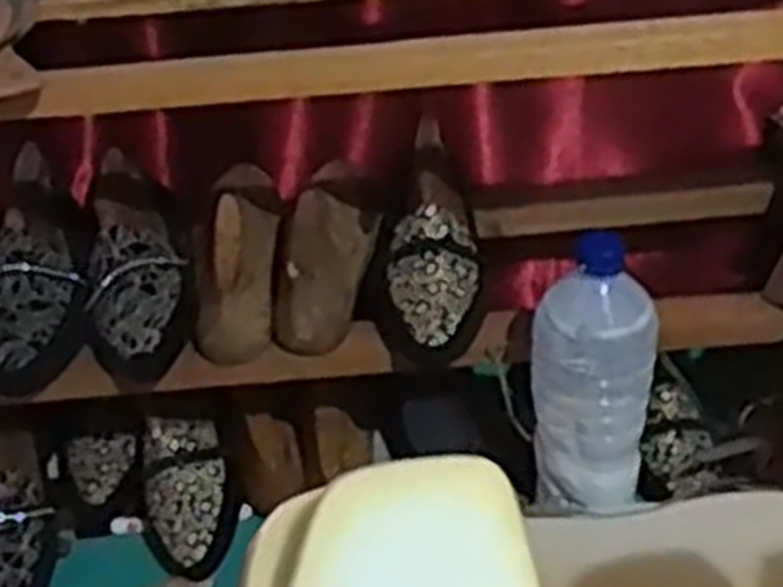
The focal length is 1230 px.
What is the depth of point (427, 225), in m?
0.915
